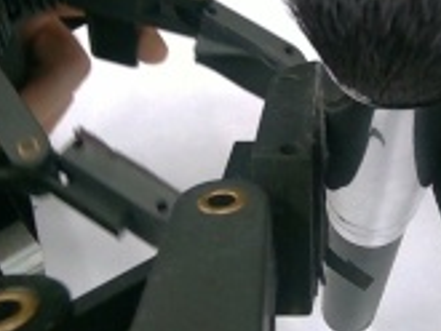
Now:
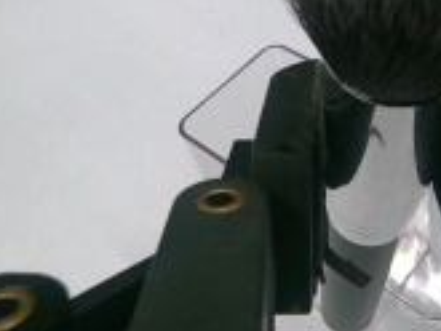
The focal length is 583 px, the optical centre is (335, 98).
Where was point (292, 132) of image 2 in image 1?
on the gripper
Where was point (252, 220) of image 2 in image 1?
on the gripper
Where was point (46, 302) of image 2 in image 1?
on the gripper
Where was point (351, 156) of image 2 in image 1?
on the gripper
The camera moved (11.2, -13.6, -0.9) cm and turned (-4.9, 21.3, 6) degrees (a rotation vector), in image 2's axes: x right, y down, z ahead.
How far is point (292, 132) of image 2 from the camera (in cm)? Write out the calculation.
In image 1: it moves with the camera, so can't triangulate
Depth by eye ≈ 8.1 cm
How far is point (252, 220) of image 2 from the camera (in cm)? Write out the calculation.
In image 1: it moves with the camera, so can't triangulate
Depth by eye ≈ 6.8 cm
